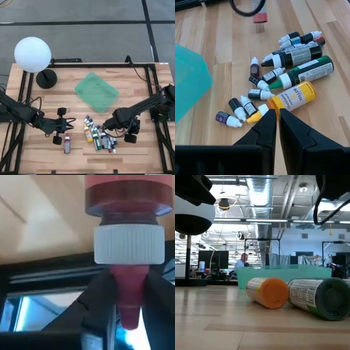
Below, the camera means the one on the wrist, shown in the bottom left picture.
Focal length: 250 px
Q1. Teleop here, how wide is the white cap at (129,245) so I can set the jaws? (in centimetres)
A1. 1.5 cm

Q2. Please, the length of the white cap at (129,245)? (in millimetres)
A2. 27 mm

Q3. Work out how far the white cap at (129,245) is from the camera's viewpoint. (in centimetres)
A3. 8.9 cm

